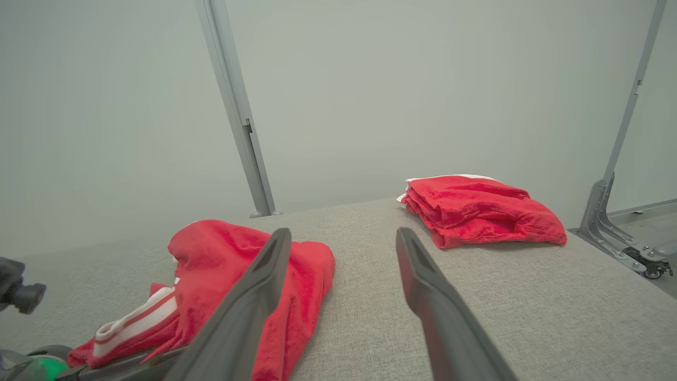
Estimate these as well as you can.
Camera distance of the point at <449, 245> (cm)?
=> From the lens, the point at <449, 245> is about 30 centimetres away.
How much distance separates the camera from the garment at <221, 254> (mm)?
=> The depth of the garment at <221, 254> is 253 millimetres.
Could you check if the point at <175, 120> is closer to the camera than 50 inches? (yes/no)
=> Yes
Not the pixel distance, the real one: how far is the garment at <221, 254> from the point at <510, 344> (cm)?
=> The garment at <221, 254> and the point at <510, 344> are 26 centimetres apart.
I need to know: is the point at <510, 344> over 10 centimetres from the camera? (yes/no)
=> Yes
